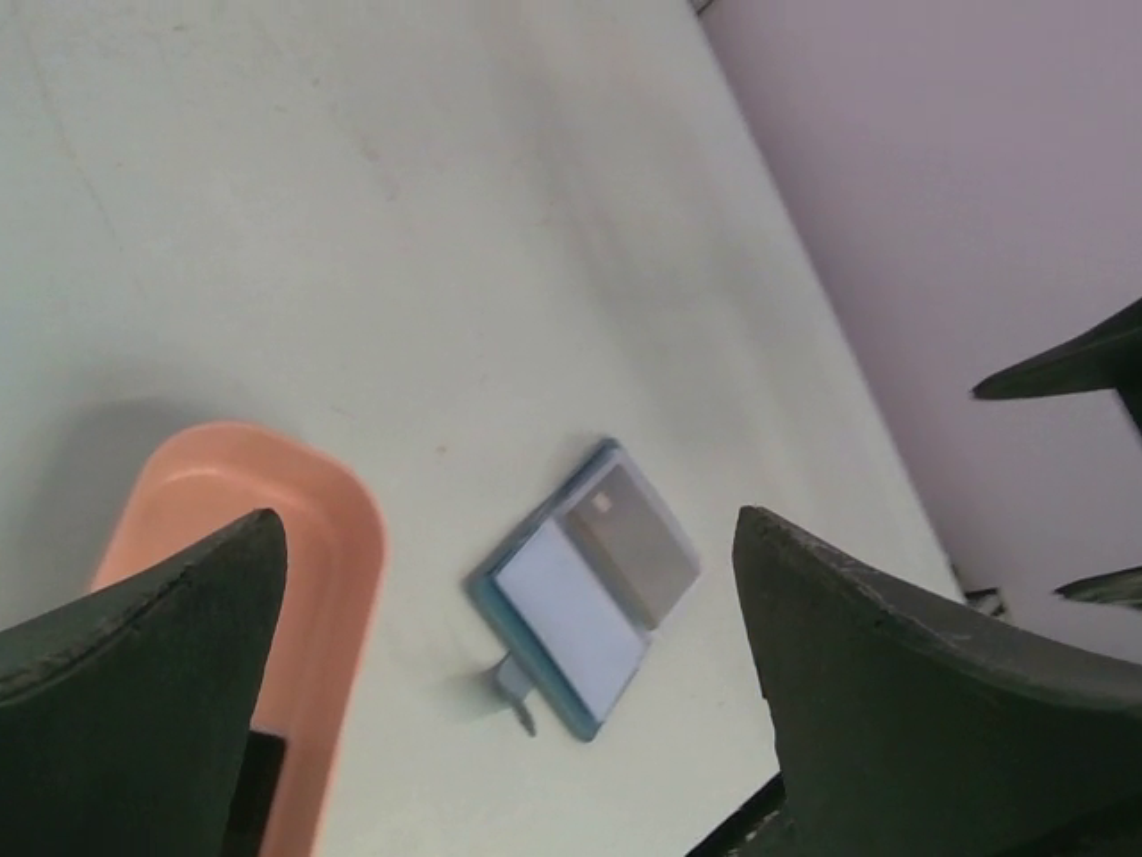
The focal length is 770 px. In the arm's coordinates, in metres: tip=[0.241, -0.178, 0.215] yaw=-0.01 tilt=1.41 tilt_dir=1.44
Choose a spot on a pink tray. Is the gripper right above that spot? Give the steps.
Pink tray: pixel (225, 472)
Going straight down, the gripper lands at: (195, 677)
Offset right in the picture: about -0.006 m (measured parallel to the ground, though from here the point appears right of the landing spot)
Offset up in the picture: about 0.084 m
Picture right, in the arm's axes = (cos(yaw), sin(yaw)) = (cos(-0.01), sin(-0.01)) = (1.000, -0.010)
Picture up, in the arm's axes = (-sin(yaw), cos(yaw)) = (0.010, 1.000)
Move = offset right * picture right + offset up * picture up = -0.006 * (1.000, -0.010) + 0.084 * (0.010, 1.000) = (-0.005, 0.084) m
Target = tip + move = (0.241, -0.178) + (-0.005, 0.084) = (0.236, -0.094) m
Length of the move = sqrt((-0.005)^2 + 0.084^2) = 0.084 m
Lined up (within 0.02 m)? 0.084 >= 0.02, so no
